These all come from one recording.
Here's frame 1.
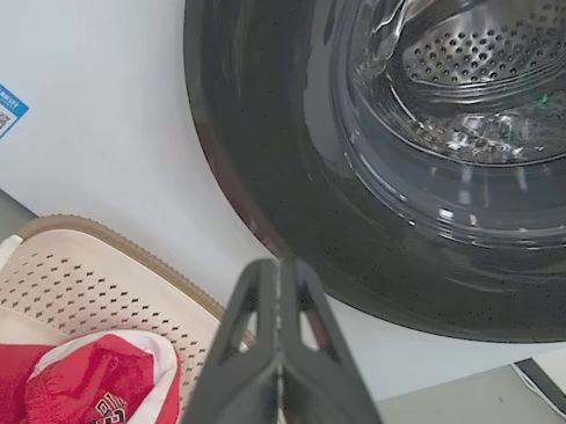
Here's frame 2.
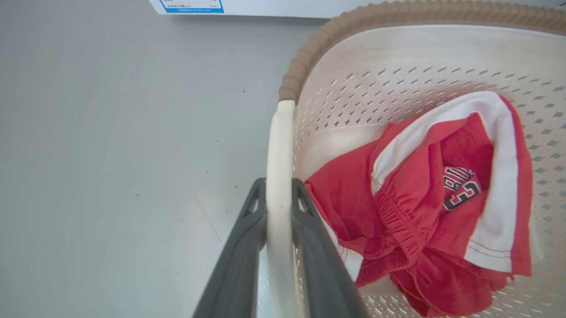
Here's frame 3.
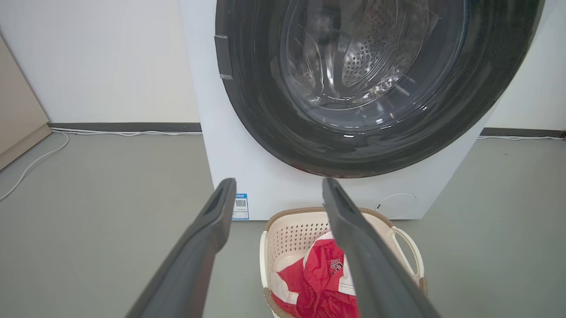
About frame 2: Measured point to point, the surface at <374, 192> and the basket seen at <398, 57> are 0.106m apart.
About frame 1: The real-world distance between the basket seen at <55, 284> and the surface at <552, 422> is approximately 1.433m.
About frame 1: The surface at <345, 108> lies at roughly 0.441m from the camera.
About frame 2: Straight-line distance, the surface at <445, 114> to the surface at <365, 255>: 0.133m.
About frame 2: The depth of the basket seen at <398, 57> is 0.152m.
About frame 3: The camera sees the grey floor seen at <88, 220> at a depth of 0.634m.
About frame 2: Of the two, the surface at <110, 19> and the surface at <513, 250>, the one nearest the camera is the surface at <513, 250>.
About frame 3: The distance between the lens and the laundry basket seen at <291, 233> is 0.509m.
